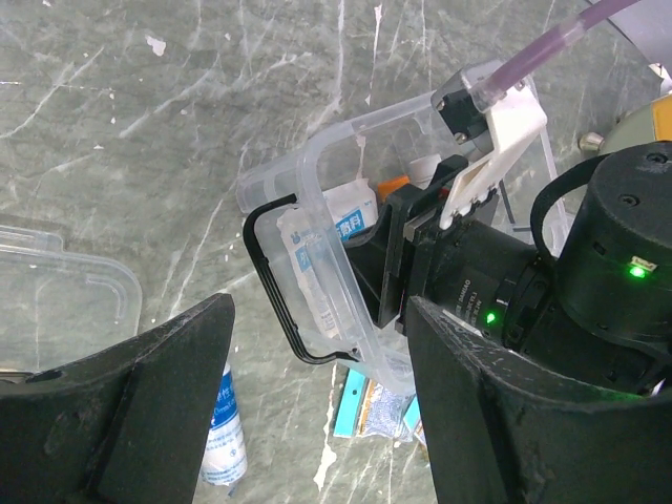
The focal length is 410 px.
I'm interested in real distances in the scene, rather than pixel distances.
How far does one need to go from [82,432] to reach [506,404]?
64 mm

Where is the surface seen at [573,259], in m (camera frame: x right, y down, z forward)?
(0.096, 0.002, 0.164)

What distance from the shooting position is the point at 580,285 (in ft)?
0.537

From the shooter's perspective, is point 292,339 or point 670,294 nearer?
point 670,294

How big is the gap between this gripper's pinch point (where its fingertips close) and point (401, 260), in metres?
0.092

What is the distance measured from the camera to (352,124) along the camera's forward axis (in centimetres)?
22.4

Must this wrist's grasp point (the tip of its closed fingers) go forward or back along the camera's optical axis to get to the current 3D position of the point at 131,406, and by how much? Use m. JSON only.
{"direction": "back", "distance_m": 0.075}

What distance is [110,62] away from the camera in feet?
0.876

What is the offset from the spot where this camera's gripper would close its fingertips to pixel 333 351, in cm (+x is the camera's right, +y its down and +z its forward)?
(-0.2, 4.8, 13.3)

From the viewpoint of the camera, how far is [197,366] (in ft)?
0.364

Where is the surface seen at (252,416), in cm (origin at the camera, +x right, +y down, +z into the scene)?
(-6.5, 12.8, 32.4)

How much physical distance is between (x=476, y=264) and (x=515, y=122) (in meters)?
0.074

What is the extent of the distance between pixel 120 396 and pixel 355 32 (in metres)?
0.376

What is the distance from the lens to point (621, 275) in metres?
0.145

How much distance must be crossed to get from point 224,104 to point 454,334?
0.268 metres

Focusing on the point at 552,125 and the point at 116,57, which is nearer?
the point at 116,57

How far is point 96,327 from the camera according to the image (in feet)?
0.873

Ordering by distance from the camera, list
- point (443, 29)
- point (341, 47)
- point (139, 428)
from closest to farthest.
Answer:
1. point (139, 428)
2. point (341, 47)
3. point (443, 29)

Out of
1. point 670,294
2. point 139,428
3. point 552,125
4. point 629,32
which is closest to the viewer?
point 139,428

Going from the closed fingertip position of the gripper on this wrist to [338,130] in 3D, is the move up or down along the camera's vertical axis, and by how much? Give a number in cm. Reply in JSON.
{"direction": "up", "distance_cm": 8.5}

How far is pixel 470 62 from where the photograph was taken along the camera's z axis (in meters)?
0.448

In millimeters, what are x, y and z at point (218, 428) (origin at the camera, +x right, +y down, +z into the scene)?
(-79, 119, 279)

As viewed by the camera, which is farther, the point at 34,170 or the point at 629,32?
the point at 629,32

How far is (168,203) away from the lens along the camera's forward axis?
0.945ft

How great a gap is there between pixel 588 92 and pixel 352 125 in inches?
20.66

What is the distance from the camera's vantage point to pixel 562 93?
544 mm

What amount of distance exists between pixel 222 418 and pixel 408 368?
5.19 inches
